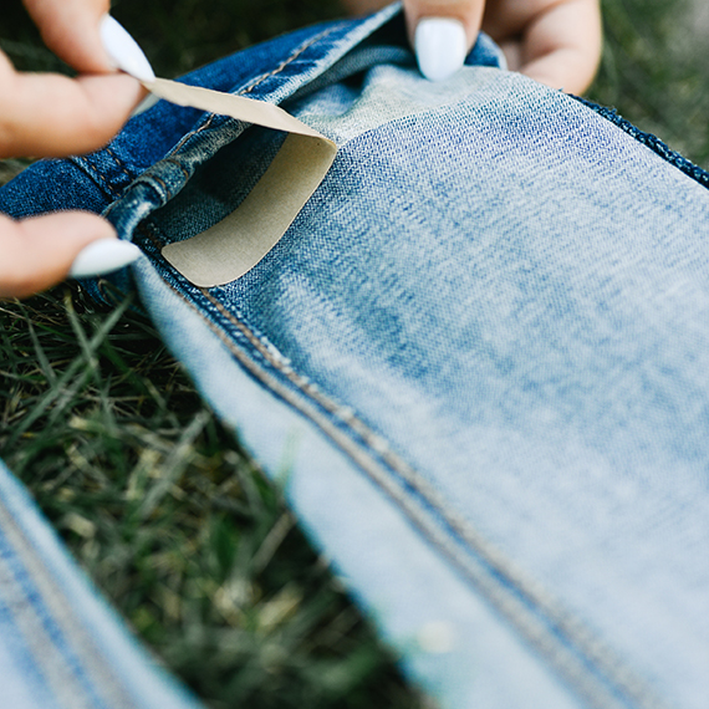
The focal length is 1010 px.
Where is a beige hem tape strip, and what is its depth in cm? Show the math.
Pixel: (268, 193)
Edge pixels: (108, 14), (273, 245)
Apparent size = √((273 - 108)² + (245 - 14)²) = 284 px
Real size ≈ 6.0 cm
Depth = focal length · real size / apparent size = 1010 · 6.0 / 284 = 21.3 cm
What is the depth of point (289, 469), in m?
0.180
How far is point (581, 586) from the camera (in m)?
0.164
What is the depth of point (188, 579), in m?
0.184
